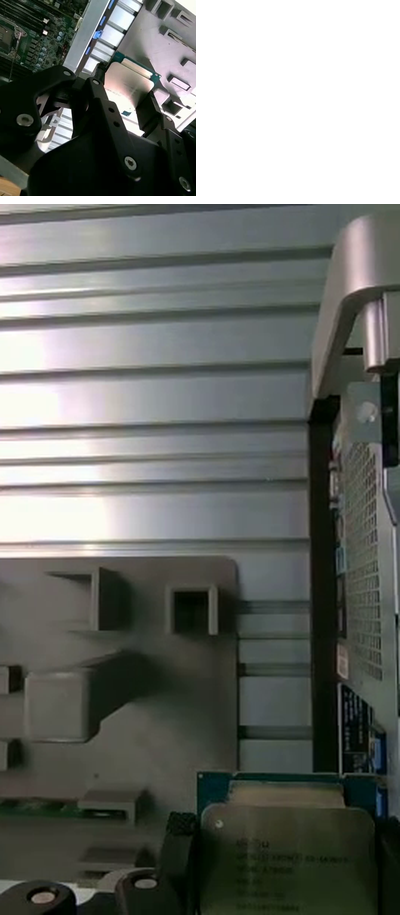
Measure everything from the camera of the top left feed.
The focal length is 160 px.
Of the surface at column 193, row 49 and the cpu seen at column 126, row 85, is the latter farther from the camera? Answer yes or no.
No.
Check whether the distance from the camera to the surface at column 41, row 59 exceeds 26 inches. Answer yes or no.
No.
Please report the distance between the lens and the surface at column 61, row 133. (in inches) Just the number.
18.5
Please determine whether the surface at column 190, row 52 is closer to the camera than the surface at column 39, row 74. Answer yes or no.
No.
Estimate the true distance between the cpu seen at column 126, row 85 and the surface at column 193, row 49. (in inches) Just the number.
10.1
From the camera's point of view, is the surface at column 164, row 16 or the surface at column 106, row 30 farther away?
surface at column 106, row 30
